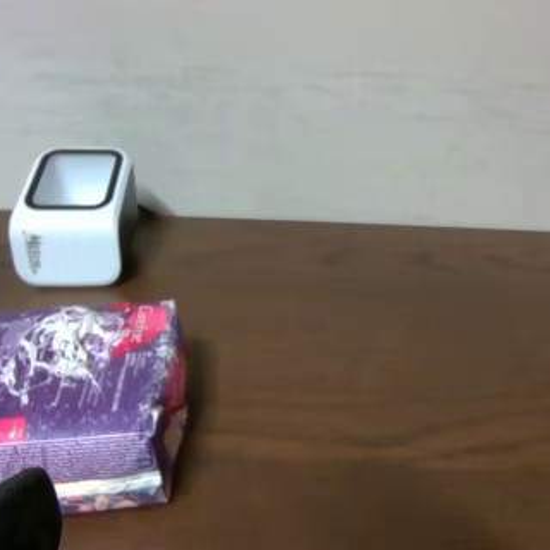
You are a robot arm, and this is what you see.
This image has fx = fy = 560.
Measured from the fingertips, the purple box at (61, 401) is 0.22 m away.
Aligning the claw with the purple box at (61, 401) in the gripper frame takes 0.13 m left and 0.08 m down.
